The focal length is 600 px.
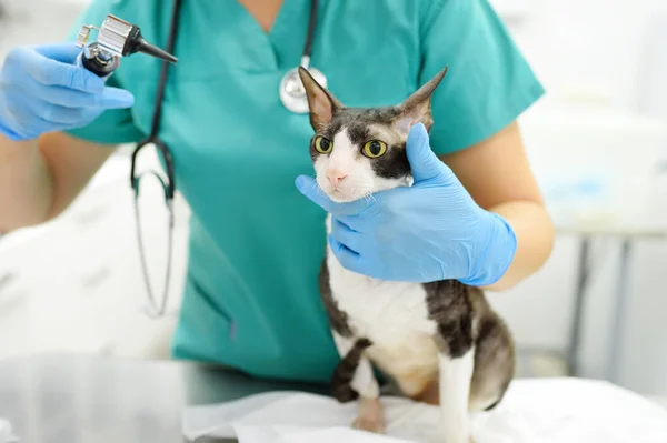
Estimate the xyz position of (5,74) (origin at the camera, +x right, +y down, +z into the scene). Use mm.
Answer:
(-397, -177, 727)

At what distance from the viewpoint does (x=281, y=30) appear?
2.51 ft

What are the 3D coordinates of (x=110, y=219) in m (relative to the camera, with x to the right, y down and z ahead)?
(-0.60, -0.01, 1.63)

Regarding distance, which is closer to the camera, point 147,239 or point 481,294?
point 481,294

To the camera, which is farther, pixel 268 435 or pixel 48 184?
pixel 48 184

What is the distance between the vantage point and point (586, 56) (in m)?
1.99

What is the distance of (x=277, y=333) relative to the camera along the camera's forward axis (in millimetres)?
843

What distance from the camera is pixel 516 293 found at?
2.13 meters

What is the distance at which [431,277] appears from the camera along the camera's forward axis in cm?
57

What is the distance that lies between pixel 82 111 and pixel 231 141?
181 millimetres

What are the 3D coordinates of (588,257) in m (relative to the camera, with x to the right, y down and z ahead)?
(0.86, 0.12, 2.02)

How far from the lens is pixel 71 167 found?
3.01 feet

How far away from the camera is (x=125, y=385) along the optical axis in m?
0.88

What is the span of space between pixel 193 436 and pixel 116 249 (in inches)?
40.7

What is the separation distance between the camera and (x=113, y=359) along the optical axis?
3.14 ft

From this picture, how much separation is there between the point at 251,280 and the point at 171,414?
20 cm

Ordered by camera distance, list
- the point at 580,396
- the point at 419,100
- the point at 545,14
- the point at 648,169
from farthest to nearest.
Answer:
the point at 545,14 > the point at 648,169 > the point at 580,396 > the point at 419,100

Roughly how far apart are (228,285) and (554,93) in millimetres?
1523

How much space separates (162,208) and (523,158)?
90 cm

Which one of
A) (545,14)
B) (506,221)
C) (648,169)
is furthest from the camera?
(545,14)

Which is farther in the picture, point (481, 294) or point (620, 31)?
point (620, 31)

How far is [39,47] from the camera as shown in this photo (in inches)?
28.0

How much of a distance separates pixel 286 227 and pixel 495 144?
10.9 inches
